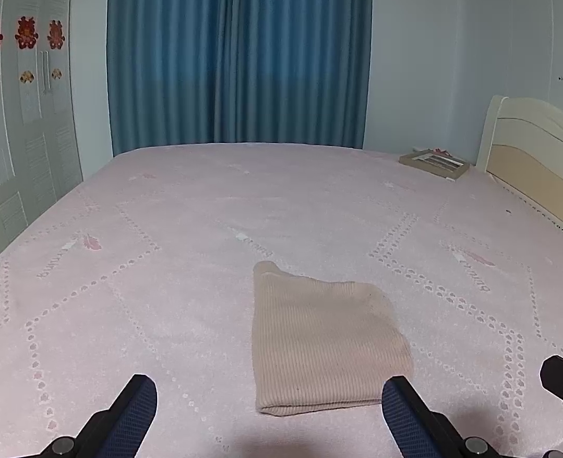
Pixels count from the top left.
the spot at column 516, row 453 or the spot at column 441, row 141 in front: spot at column 516, row 453
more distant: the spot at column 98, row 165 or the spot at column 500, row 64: spot at column 98, row 165
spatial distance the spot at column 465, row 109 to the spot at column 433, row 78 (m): 0.34
